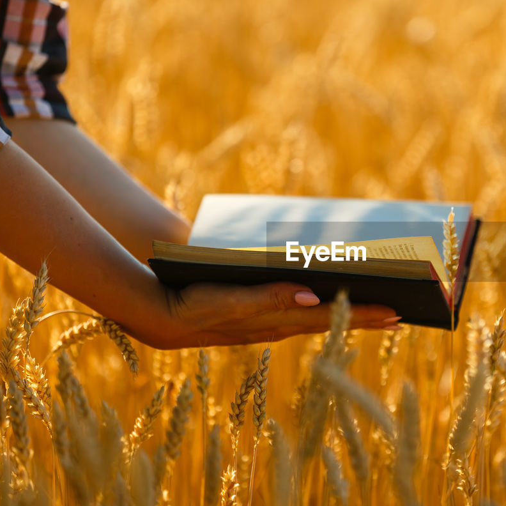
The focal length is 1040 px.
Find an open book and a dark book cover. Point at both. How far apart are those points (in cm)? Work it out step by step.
Open book: pixel (329, 250), depth ≈ 68.5 cm
Dark book cover: pixel (327, 283), depth ≈ 64.5 cm
Gap in the image plane ≈ 2.0 cm
Depth gap = 68.5 − 64.5 = 4.0 cm
Straight-line distance = √(gap in the image plane² + depth gap²) = √(2.0² + 4.0²) = 4.5 cm
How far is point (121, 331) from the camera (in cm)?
66.0
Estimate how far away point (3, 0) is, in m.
0.78
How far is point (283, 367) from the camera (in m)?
0.92
